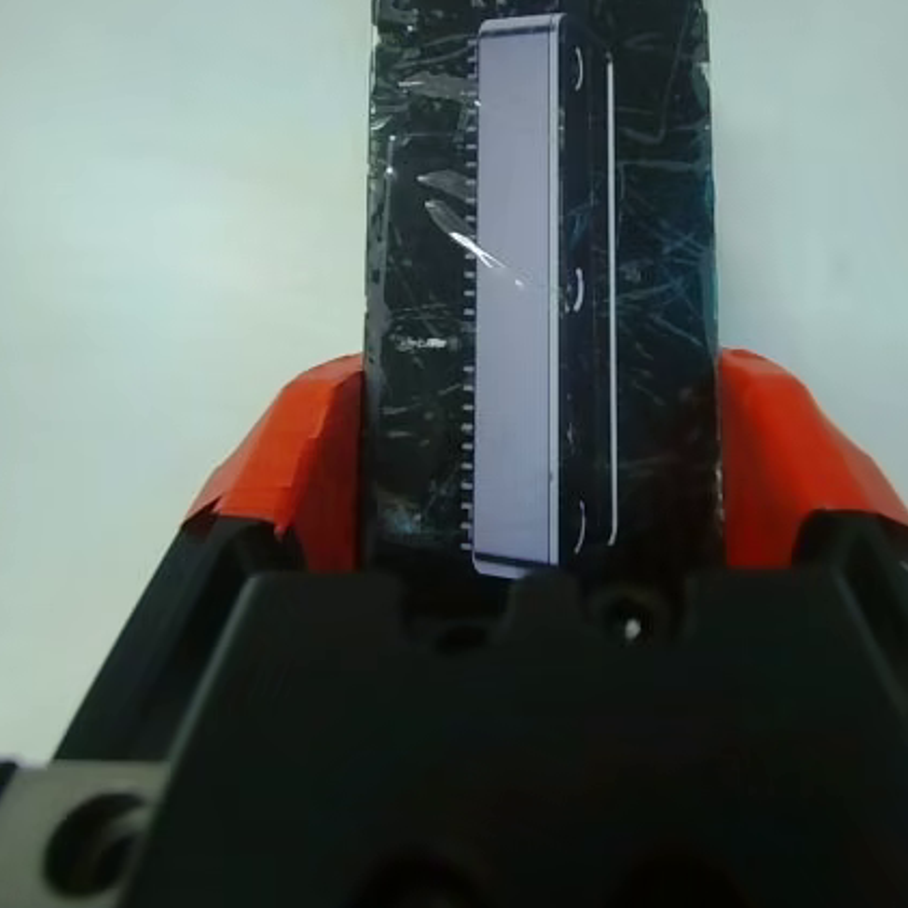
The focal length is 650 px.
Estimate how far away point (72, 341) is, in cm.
13.7
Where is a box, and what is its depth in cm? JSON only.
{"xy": [544, 415], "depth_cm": 10.3}
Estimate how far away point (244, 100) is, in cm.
15.5
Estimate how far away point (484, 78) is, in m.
0.11
